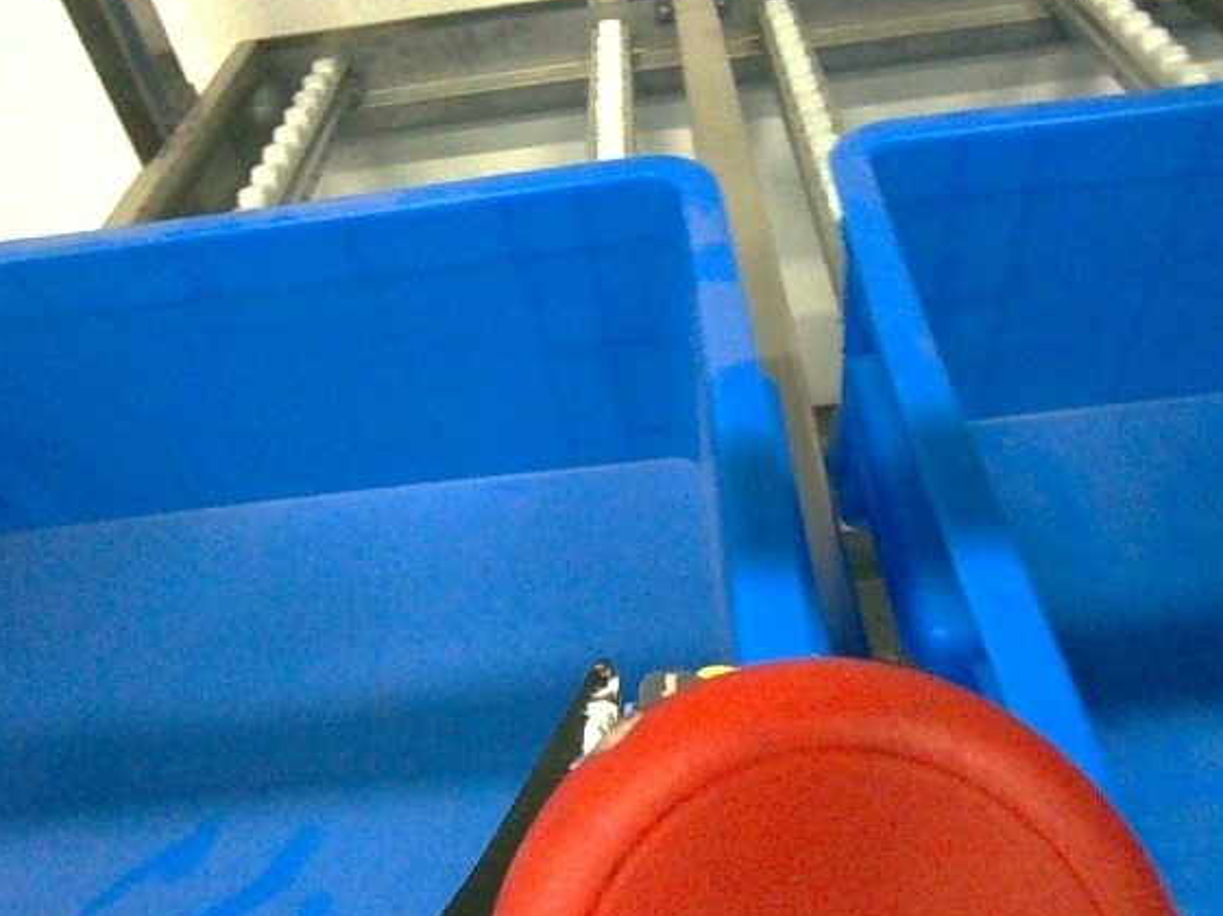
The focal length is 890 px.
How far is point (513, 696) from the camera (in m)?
0.368
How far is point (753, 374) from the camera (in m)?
0.248
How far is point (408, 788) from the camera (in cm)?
34.9
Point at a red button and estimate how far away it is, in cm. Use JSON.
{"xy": [829, 869], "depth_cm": 6.4}
